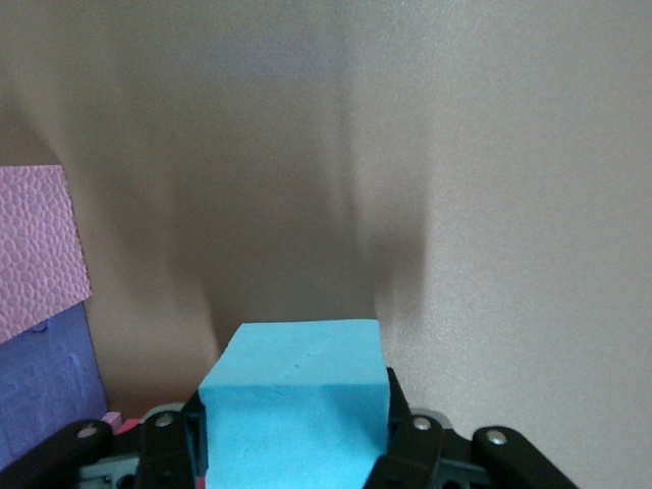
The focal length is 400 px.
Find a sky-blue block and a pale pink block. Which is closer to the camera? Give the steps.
Sky-blue block: pixel (295, 394), depth ≈ 11.8 cm
Pale pink block: pixel (44, 275), depth ≈ 15.2 cm
Depths: 11.8 < 15.2
Closer to the camera: sky-blue block
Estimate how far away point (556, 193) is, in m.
0.156
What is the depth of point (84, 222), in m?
0.170
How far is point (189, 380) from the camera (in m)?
0.185
